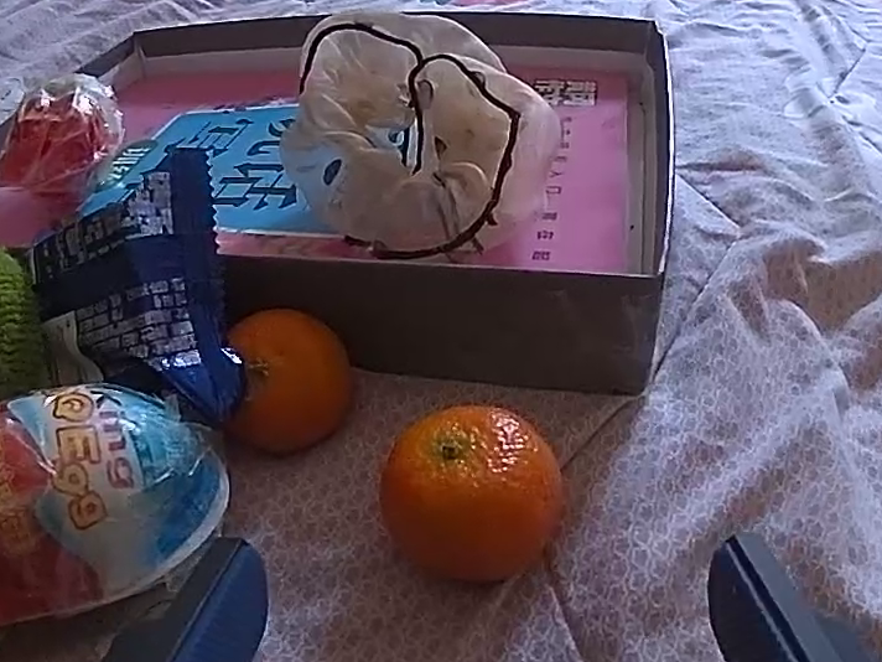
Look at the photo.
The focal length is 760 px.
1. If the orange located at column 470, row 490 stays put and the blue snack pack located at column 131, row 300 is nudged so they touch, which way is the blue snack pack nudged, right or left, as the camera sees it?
right
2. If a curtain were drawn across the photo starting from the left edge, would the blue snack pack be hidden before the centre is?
yes
